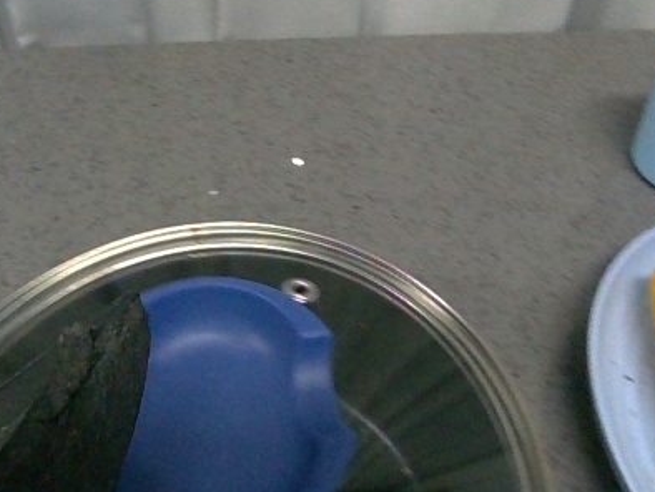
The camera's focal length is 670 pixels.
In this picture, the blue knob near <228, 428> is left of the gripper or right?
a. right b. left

b. left

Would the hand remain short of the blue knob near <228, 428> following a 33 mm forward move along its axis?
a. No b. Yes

a. No

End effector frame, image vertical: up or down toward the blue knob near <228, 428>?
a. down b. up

a. down

